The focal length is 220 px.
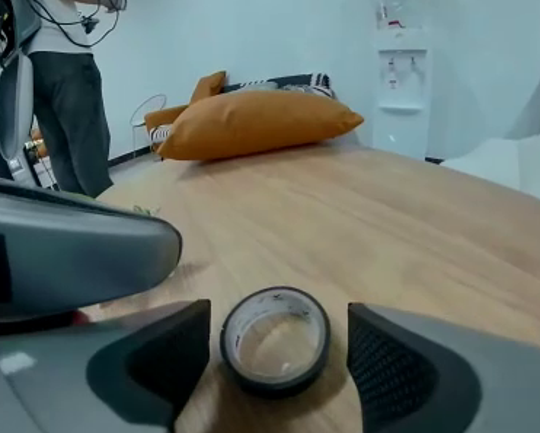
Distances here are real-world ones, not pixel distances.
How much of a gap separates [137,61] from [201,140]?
2.946m

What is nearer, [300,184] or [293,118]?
[300,184]

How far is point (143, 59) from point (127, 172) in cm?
148.9

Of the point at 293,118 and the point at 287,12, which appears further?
the point at 287,12

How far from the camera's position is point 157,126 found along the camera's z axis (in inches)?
76.13

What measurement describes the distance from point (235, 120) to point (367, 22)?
4.565 ft

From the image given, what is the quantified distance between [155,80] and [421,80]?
2939mm

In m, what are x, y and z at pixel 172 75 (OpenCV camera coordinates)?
(-1.179, -1.655, 2.200)

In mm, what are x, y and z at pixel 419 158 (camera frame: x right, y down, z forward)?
(793, -298, 996)

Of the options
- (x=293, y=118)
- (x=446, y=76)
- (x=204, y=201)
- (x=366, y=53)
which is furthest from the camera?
(x=366, y=53)

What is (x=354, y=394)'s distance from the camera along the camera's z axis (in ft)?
0.280

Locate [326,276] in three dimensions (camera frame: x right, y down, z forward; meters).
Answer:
(0.040, 0.042, 0.150)

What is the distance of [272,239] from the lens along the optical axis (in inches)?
7.60

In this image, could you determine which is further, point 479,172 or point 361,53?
point 361,53

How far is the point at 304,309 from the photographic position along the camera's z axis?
0.120 meters

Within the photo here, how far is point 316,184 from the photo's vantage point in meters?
0.275

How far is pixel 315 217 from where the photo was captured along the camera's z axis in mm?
213

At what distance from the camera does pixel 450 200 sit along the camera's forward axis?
19.9 cm

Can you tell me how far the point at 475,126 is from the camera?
946 mm

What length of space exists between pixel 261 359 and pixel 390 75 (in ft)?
4.119

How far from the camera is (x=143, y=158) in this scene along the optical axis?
98.13 inches

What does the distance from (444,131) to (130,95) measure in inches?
125.73

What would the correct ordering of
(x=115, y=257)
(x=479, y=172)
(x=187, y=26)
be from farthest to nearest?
(x=187, y=26)
(x=479, y=172)
(x=115, y=257)
